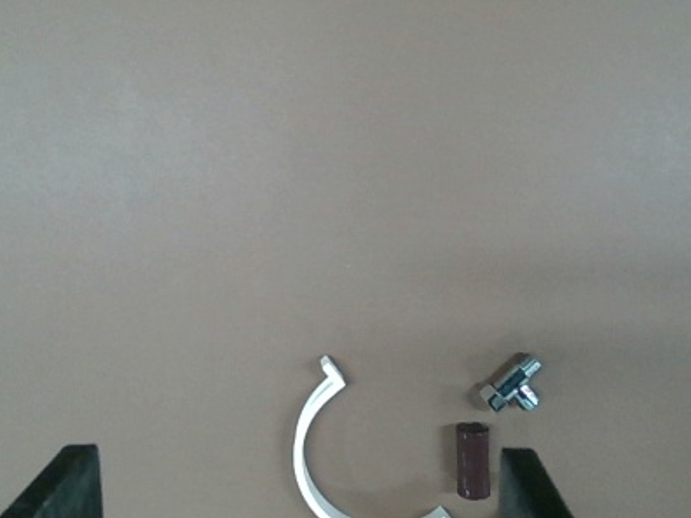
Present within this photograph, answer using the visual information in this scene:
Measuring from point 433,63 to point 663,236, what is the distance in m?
0.26

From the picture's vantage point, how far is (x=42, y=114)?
588mm

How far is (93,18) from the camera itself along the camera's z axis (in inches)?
22.87

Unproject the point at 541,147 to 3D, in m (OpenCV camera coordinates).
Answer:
(0.175, -0.100, 0.600)

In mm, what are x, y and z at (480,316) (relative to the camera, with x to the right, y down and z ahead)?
(121, 51, 613)

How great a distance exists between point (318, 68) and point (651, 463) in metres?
0.47

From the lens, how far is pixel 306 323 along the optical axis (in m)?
0.61

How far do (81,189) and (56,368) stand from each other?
163 millimetres

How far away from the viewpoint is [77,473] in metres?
0.14

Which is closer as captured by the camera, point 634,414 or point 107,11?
point 107,11

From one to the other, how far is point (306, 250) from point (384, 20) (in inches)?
8.45

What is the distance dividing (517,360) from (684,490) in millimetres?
201

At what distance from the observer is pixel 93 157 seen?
592mm

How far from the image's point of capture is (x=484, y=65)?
0.59 metres

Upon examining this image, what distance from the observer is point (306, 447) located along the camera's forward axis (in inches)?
24.41

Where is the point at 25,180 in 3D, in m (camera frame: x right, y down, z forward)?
(-0.284, -0.070, 0.593)

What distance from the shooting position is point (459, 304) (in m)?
0.61

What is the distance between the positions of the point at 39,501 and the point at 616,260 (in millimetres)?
573

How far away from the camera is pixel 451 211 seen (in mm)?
604
